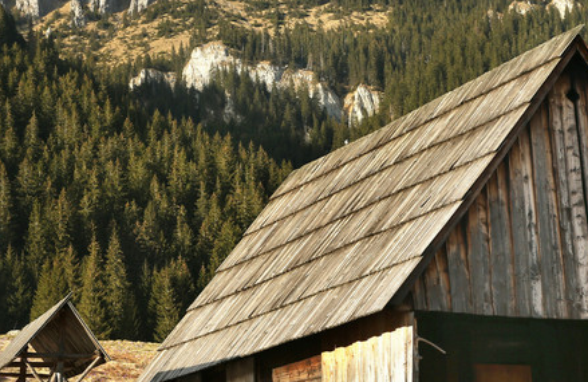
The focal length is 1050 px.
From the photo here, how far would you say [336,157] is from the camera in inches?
996

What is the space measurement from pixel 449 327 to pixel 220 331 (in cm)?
566

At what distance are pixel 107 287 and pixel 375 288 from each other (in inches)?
2419

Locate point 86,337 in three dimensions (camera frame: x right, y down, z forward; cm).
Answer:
(-364, 257, 1855)

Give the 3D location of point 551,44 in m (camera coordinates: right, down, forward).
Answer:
(4.33, -2.46, 17.56)

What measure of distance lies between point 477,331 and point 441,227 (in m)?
3.05

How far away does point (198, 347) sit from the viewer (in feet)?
69.7

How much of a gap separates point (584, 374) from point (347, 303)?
5.11 m

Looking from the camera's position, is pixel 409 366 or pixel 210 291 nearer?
pixel 409 366

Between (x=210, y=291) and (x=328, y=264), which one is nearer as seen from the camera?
(x=328, y=264)

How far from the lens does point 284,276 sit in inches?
785

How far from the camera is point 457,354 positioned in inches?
660

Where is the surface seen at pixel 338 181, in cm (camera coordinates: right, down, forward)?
(97, -20, 2289)

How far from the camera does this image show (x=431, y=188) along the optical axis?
16.7 metres

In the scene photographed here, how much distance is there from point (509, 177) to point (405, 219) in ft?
5.77

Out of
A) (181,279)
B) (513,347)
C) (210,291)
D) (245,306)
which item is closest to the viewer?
(513,347)

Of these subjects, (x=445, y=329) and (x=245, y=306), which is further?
(x=245, y=306)

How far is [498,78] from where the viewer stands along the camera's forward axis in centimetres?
1866

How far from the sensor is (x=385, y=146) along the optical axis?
22.0m

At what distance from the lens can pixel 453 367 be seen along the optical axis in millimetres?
16594

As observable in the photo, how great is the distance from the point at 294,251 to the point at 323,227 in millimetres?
917

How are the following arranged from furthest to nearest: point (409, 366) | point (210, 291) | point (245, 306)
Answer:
point (210, 291), point (245, 306), point (409, 366)

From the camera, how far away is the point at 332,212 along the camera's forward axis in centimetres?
2084
